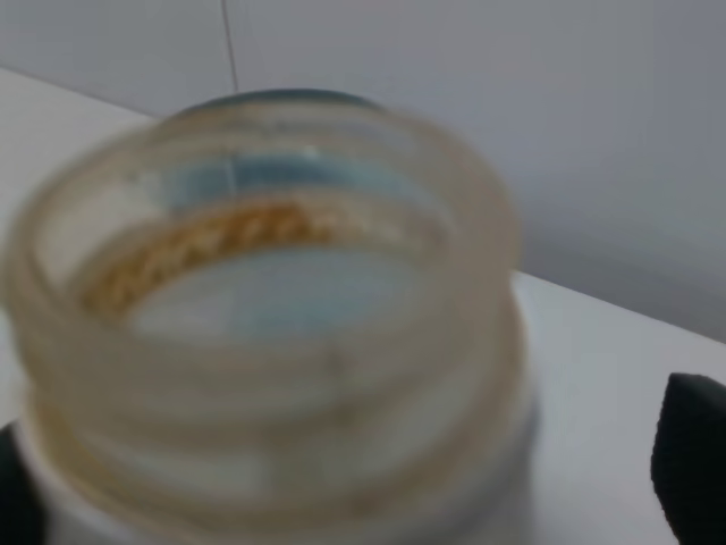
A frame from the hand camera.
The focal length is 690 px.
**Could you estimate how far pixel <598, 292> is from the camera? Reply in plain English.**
Roughly 349 millimeters.

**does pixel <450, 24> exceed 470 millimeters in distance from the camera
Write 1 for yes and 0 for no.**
0

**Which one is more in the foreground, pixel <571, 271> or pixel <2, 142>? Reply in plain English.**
Pixel <571, 271>, by the look of it.

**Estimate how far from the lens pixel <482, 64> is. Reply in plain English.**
Pixel <482, 64> sits about 324 millimeters away.

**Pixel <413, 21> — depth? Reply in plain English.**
335 millimeters or so.

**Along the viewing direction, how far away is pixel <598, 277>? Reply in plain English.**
It's about 345 millimeters away.

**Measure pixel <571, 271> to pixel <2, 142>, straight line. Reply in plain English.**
Somewhere around 359 millimeters.

